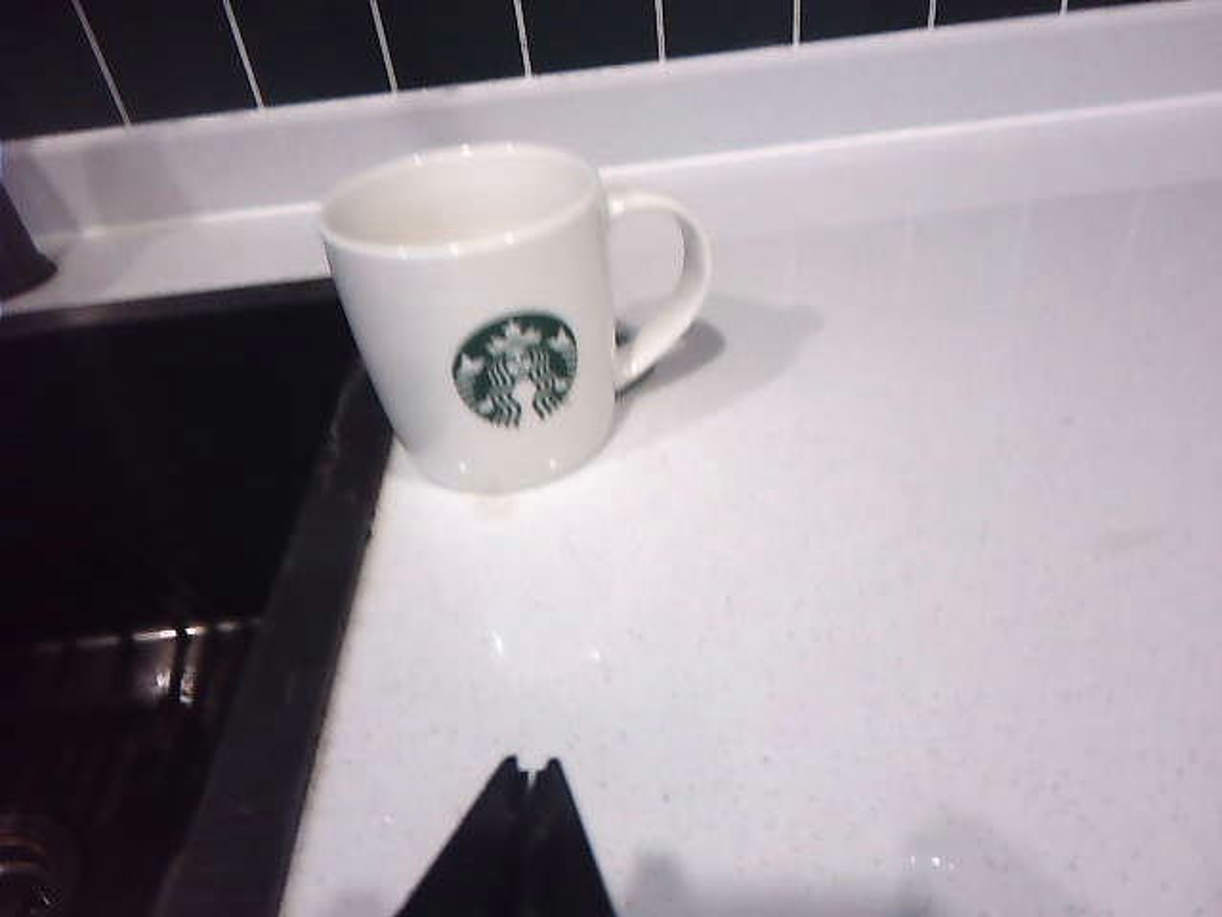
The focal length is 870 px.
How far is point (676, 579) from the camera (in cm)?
25.3
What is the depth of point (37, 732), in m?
0.46
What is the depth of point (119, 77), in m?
0.48
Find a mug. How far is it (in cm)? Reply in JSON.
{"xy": [464, 249], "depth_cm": 23.0}
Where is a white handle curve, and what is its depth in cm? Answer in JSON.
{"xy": [663, 329], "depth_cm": 31.8}
